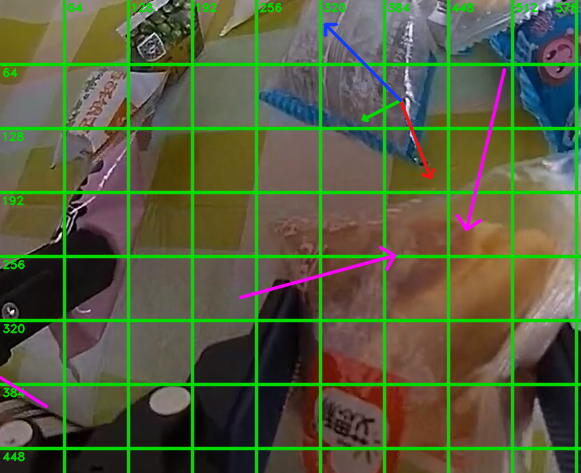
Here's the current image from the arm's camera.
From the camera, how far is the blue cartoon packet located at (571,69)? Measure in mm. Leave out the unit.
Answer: 138
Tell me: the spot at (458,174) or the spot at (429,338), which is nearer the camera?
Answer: spot at (429,338)
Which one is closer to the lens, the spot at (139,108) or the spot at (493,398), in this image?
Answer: spot at (493,398)
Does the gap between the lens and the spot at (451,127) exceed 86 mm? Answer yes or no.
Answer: yes
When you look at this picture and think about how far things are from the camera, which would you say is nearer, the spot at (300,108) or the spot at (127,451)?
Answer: spot at (127,451)
